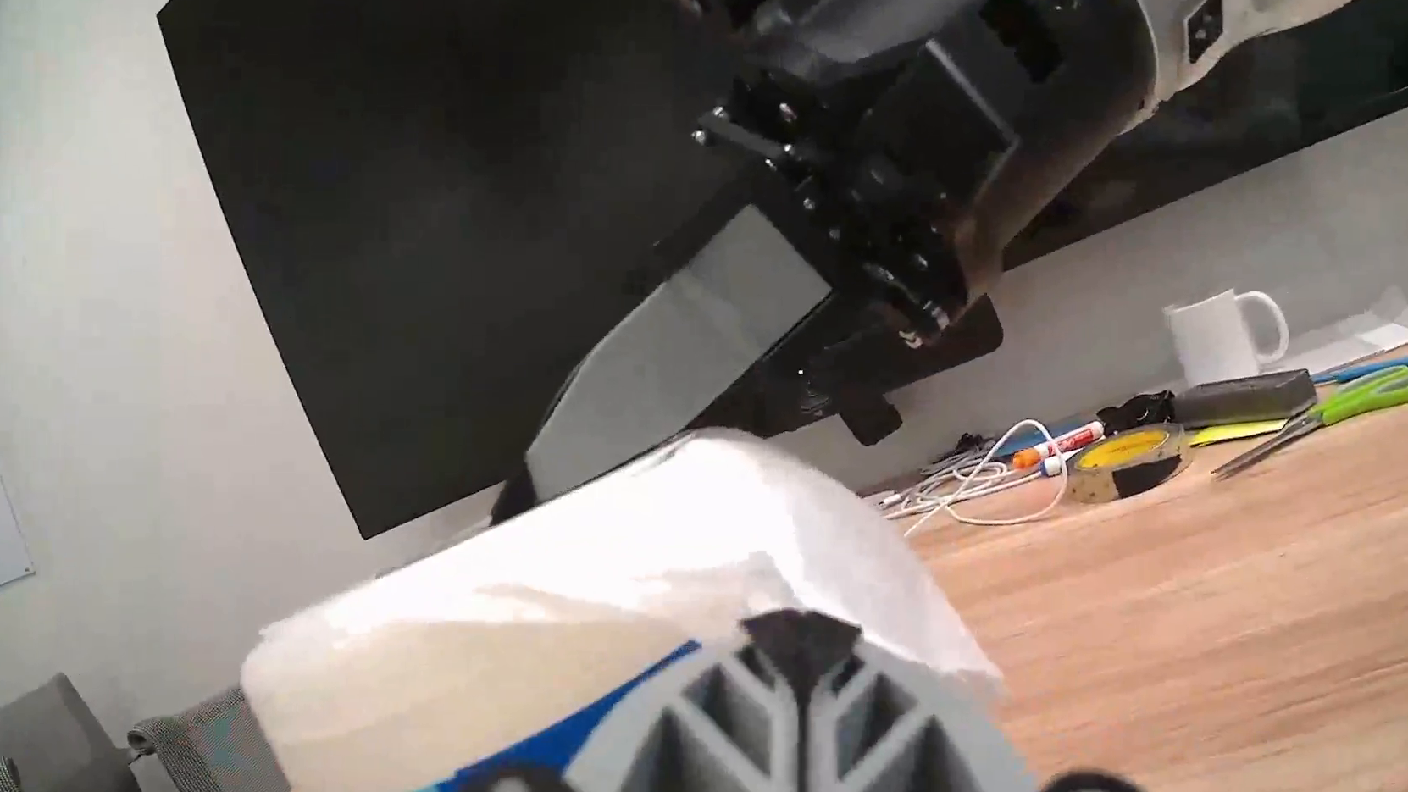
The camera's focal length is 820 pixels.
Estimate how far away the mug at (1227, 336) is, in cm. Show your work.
Actual size ≈ 12.0 cm
Opposite edges: (1178, 351), (1285, 319)
Size in pixels = √((1285 − 1178)² + (351 − 319)²) = 112 px
Depth = focal length × actual size ÷ size in pixels = 820 × 12.0 ÷ 112 = 87.9 cm
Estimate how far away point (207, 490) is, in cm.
153.8
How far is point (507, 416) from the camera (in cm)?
111.3
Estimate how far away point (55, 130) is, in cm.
149.9
